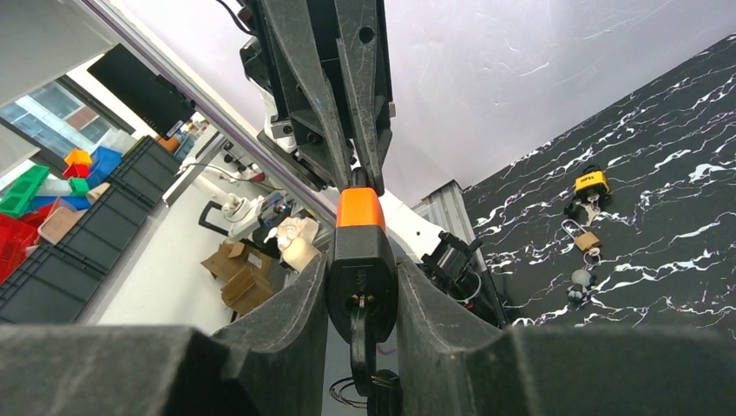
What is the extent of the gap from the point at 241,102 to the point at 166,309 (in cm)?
200.4

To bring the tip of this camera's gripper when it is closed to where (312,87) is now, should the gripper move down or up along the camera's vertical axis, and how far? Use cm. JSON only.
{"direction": "up", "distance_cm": 7.9}

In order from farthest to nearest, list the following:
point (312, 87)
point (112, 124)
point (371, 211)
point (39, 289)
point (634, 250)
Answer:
point (112, 124)
point (39, 289)
point (634, 250)
point (312, 87)
point (371, 211)

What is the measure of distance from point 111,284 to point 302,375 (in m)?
2.51

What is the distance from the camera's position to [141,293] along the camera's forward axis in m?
2.22

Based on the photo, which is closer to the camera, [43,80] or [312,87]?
[312,87]

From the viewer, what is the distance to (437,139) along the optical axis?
854 millimetres

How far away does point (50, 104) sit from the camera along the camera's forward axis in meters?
2.68

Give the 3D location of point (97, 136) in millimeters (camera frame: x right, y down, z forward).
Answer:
(-2071, -577, 2845)

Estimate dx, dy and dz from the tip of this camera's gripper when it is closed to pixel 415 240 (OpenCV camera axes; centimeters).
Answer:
(8.1, 2.7, 43.9)

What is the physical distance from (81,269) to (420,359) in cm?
248.4

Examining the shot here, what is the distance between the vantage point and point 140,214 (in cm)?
246.0

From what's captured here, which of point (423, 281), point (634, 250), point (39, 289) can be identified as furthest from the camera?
point (39, 289)

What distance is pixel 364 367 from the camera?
103 mm

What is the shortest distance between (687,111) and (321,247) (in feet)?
2.91

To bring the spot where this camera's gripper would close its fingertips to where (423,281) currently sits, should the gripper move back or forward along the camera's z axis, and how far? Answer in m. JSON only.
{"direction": "back", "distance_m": 0.039}

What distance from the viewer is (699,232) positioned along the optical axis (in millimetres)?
511

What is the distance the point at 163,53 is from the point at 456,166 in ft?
2.14

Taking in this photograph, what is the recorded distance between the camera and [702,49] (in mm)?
710

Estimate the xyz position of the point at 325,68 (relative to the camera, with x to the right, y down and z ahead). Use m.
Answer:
(-0.022, -0.075, 0.196)

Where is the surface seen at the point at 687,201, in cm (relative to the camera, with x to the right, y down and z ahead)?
(46.8, -1.5, 54.6)

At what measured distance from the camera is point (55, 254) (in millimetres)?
1917

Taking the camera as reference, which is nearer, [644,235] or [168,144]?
[644,235]

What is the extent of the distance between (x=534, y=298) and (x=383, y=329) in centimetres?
55.7

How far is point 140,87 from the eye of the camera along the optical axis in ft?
2.67

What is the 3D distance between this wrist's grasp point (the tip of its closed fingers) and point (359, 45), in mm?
106

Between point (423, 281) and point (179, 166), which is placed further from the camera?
point (179, 166)
